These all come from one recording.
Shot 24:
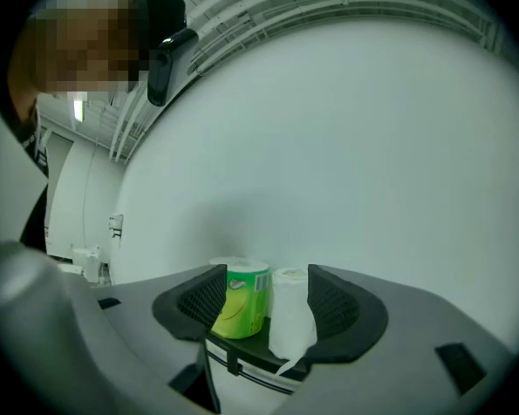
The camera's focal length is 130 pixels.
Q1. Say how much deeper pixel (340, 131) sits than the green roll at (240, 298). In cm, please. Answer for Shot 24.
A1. Something like 5.2 centimeters.

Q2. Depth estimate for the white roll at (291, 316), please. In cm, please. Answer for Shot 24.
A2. Looks like 17.9 centimeters.

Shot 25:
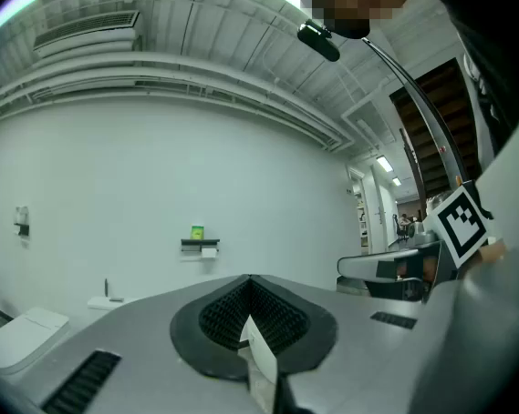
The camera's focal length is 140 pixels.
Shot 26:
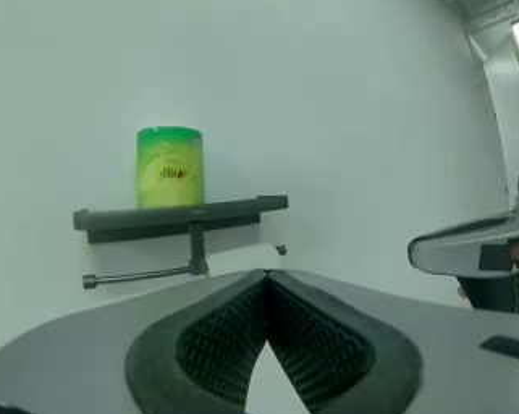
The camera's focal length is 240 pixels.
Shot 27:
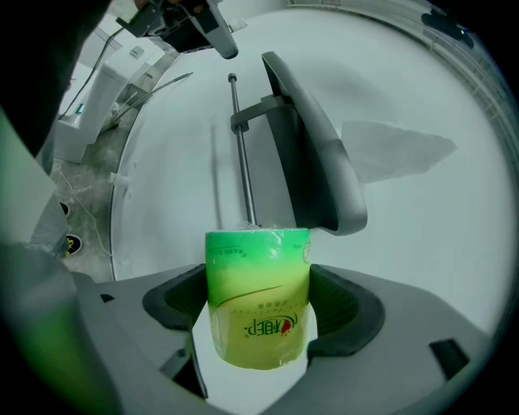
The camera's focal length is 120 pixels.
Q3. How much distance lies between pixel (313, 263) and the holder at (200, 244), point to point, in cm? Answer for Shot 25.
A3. That's roughly 136.8 centimeters.

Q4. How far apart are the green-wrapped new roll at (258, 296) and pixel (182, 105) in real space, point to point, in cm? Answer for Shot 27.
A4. It comes to 60.6 centimeters.

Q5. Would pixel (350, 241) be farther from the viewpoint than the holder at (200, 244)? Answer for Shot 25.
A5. yes

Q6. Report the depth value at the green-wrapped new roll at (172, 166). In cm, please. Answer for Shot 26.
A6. Its depth is about 28.7 centimeters.

